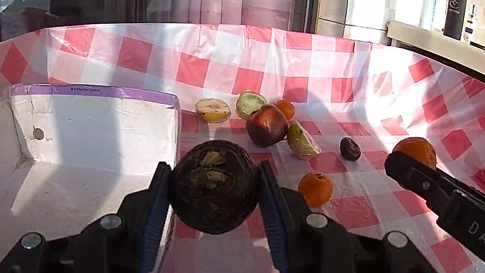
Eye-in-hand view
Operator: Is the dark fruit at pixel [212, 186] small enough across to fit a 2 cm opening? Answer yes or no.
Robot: no
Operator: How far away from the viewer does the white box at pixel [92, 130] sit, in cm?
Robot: About 32.7 cm from the camera.
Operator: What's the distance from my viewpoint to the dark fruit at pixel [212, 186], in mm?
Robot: It's about 105 mm away.
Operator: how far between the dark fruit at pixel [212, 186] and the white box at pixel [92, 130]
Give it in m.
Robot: Just about 0.272 m.
